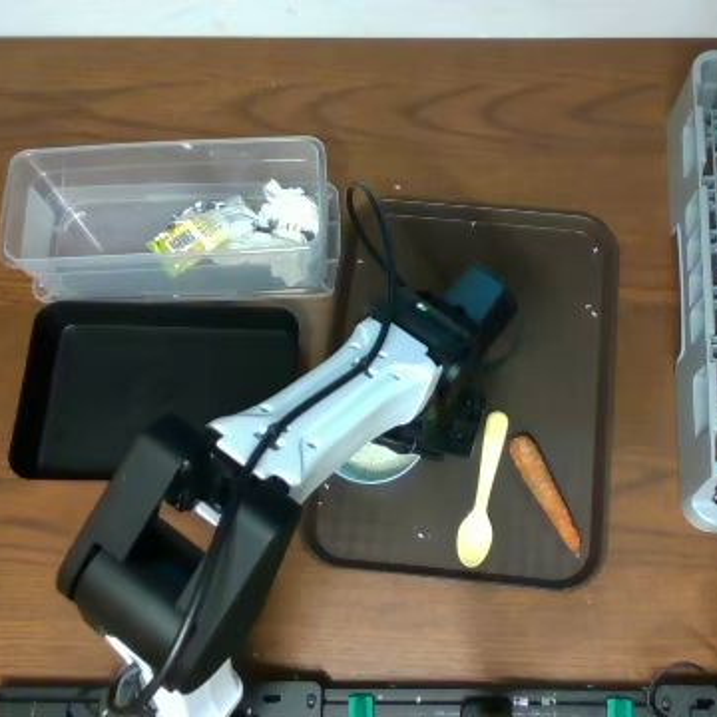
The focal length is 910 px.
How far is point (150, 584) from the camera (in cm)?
46.8
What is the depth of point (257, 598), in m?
0.487
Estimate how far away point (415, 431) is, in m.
0.756
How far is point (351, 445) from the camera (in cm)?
54.9
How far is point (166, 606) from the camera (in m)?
0.464
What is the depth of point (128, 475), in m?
0.464
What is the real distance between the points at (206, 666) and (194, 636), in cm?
3.1
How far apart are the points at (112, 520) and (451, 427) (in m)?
0.367
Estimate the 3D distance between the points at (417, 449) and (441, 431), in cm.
4.0
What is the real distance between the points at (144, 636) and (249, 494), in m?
0.094
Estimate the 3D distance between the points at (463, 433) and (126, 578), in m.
0.374
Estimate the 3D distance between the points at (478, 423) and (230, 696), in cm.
29.7
